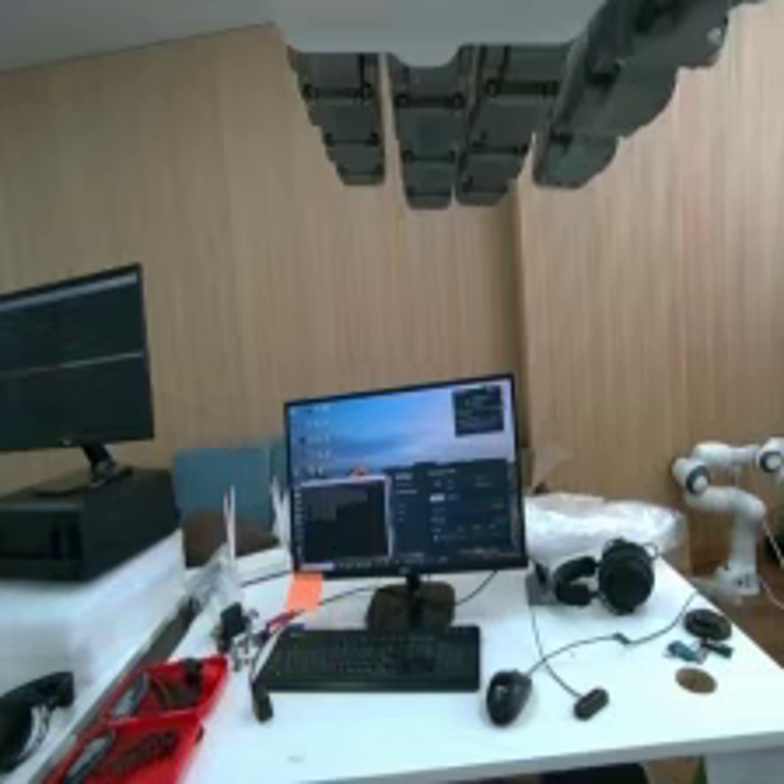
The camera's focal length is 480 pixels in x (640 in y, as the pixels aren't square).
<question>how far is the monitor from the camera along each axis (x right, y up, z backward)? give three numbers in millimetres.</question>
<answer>(24, -155, -1093)</answer>
